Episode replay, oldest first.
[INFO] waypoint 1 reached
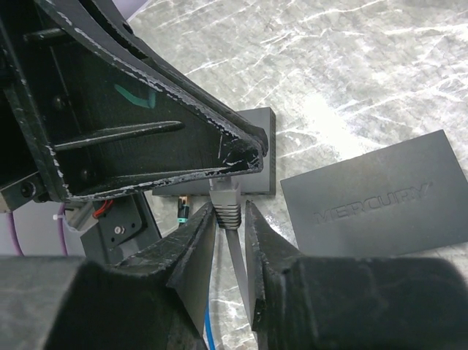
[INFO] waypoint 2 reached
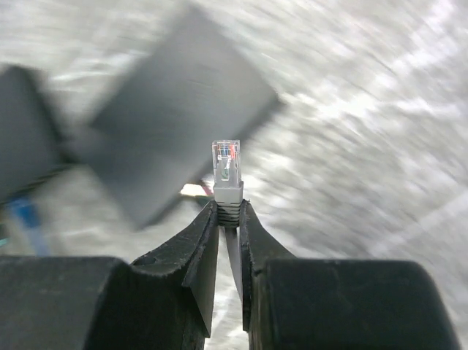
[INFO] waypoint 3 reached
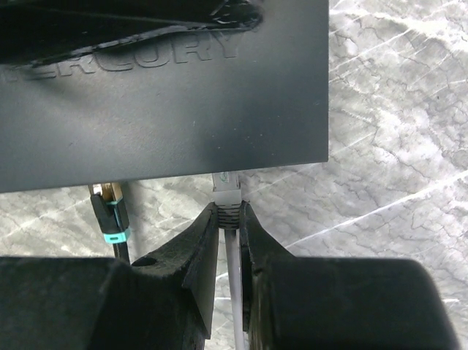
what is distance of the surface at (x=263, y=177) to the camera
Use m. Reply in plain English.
Relative to the camera, the surface at (x=263, y=177) sits at a depth of 0.149m.
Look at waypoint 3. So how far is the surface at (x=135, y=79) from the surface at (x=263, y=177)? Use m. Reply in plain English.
In the real scene, the surface at (x=135, y=79) and the surface at (x=263, y=177) are separated by 0.076m, point to point.
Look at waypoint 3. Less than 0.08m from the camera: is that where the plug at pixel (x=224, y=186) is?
no
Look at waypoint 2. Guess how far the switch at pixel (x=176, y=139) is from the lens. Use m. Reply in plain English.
The camera depth at the switch at pixel (x=176, y=139) is 0.221m.
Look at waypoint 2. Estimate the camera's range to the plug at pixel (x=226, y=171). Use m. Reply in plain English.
The range from the camera to the plug at pixel (x=226, y=171) is 0.143m.
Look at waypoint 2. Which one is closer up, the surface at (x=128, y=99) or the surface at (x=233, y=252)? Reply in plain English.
Between the surface at (x=128, y=99) and the surface at (x=233, y=252), the lens is nearest to the surface at (x=233, y=252).
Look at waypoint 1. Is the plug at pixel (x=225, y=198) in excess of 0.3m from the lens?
no
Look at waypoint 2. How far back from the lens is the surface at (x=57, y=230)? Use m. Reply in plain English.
The picture puts the surface at (x=57, y=230) at a depth of 0.280m.
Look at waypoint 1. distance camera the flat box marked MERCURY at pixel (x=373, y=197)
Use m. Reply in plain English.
The picture puts the flat box marked MERCURY at pixel (x=373, y=197) at a depth of 0.271m.
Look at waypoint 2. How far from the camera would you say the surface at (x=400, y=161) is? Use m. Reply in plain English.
In camera coordinates, the surface at (x=400, y=161) has a depth of 0.215m.
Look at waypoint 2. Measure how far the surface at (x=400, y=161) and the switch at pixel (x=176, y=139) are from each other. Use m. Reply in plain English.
The segment joining the surface at (x=400, y=161) and the switch at pixel (x=176, y=139) has a length of 0.171m.
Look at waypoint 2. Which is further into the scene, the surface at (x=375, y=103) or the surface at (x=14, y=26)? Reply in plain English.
Ranking the surface at (x=375, y=103) and the surface at (x=14, y=26) by depth, the farther comes out as the surface at (x=14, y=26).
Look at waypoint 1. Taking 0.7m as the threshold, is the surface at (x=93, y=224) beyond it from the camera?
no
